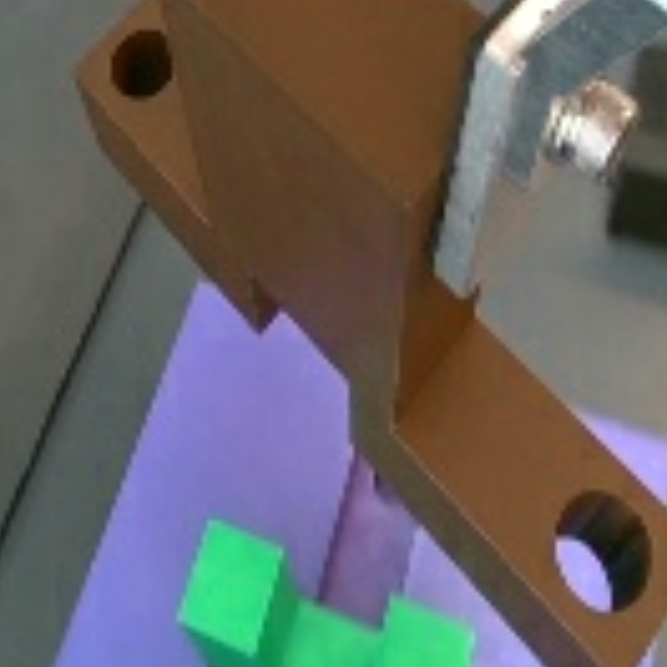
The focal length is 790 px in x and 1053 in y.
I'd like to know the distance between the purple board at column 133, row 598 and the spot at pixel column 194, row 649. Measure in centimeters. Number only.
3.3
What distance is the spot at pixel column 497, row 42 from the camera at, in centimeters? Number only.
11.2
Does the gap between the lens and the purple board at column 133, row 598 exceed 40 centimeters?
No
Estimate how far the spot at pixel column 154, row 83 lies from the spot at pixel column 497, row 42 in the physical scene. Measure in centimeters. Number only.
16.9
